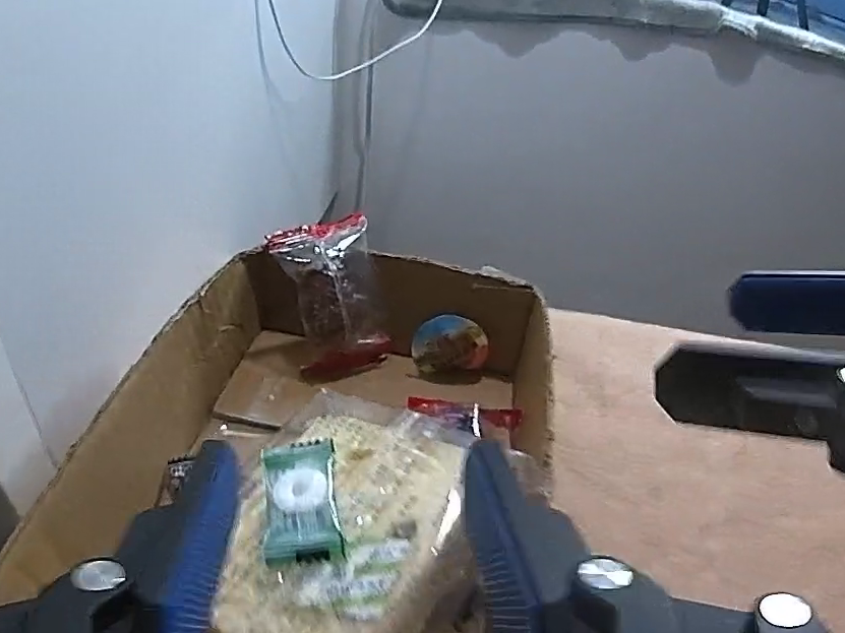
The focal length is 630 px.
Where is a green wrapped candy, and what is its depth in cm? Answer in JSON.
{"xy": [300, 502], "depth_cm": 19.2}
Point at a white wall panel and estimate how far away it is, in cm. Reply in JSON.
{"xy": [79, 27], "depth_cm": 25.1}
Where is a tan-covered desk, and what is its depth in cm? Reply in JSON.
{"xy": [720, 535], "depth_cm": 25.4}
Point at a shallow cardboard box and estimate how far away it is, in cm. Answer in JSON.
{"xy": [542, 332], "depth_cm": 29.5}
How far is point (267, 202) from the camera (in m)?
0.566
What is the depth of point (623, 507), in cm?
27.3
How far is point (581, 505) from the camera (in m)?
0.276
